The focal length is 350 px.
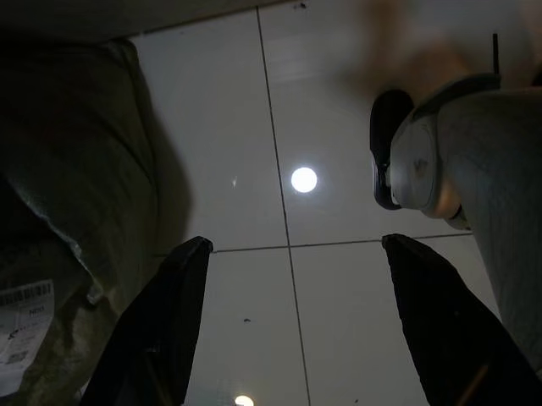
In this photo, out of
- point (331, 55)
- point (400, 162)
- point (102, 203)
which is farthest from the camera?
point (331, 55)

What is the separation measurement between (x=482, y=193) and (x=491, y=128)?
0.105ft

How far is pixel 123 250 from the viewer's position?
0.44m

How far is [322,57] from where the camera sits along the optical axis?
0.57 meters

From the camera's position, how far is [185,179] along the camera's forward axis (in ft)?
2.17

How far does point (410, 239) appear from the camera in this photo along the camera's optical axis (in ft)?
0.34

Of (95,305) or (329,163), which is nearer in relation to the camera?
(95,305)

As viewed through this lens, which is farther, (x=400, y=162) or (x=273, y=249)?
(x=273, y=249)

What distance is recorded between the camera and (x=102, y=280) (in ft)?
1.27

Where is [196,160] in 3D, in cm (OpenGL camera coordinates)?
(-14.7, 7.4, -64.9)

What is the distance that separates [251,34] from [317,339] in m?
0.62

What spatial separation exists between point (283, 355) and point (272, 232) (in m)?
0.30

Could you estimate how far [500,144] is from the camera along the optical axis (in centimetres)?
15.1

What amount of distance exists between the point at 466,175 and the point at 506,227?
4.2cm

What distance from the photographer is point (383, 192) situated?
1.914 feet

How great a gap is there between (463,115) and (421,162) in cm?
5.9

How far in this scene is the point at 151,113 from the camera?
0.62 metres

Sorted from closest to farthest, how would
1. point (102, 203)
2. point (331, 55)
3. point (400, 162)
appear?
point (400, 162) → point (102, 203) → point (331, 55)

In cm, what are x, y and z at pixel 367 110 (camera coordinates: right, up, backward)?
(15.7, 15.2, -58.5)

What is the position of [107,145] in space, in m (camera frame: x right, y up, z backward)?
(-0.227, 0.074, -0.462)

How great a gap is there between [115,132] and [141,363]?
0.50 meters

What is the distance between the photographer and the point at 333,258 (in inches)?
26.67

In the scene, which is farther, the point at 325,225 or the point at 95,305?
the point at 325,225
